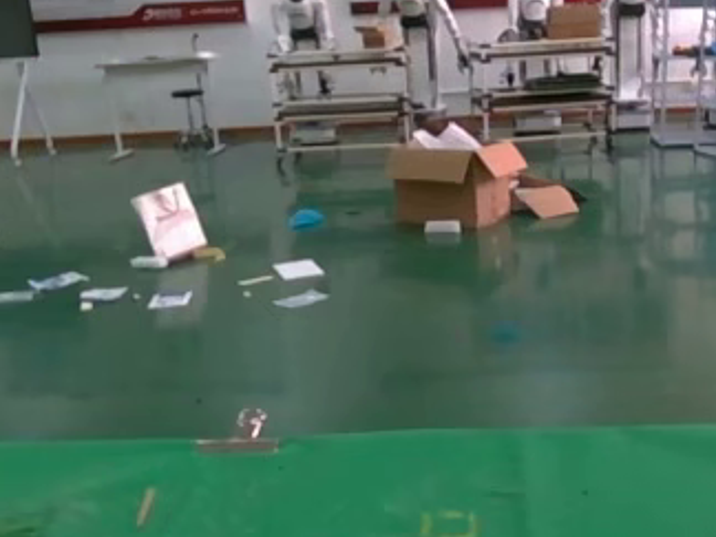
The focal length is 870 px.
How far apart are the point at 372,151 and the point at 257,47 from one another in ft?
4.42

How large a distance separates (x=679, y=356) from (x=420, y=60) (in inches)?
181.58

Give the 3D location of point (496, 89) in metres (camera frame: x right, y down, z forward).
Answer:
(1.053, -1.354, 6.519)

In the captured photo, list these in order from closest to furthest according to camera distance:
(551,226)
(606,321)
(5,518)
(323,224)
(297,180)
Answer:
(5,518) → (606,321) → (551,226) → (323,224) → (297,180)

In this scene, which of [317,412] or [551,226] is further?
[551,226]

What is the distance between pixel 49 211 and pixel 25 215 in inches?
5.69

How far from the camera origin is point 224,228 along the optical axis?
476.2 centimetres

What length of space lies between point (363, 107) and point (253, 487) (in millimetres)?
5851

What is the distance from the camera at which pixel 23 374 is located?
9.882ft

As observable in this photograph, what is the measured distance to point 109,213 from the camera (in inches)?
205.42

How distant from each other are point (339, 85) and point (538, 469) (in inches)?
249.69

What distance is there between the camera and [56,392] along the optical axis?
285.4 centimetres

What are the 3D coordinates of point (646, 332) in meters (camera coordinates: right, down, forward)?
(1.019, 0.226, 2.964)

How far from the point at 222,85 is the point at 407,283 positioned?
13.184 feet

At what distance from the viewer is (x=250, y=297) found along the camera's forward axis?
3.63m

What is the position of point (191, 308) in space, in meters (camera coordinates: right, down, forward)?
(-0.657, 0.161, 3.566)

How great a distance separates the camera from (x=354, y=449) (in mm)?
746

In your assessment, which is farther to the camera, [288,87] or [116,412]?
[288,87]

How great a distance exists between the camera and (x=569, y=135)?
21.940ft

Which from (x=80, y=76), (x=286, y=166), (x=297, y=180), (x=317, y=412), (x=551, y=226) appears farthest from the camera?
(x=80, y=76)

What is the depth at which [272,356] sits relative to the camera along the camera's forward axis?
302.0 cm

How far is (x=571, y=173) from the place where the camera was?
18.236ft

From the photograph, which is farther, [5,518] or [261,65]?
[261,65]
